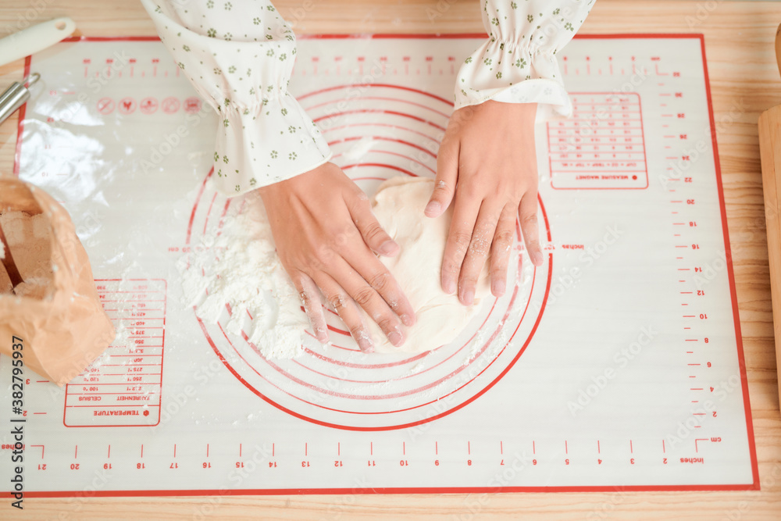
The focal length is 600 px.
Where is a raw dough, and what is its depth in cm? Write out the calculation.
Position in the image: (420, 267)
Endpoints: (401, 176), (437, 347)
Size in pixels = √((437 - 401)² + (347 - 176)²) = 175 px
True size ≈ 14.3 cm
Depth = focal length × true size / size in pixels = 600 × 14.3 / 175 = 49.0 cm
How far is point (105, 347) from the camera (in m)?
0.50
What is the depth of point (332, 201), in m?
0.48
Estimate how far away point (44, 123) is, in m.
0.55
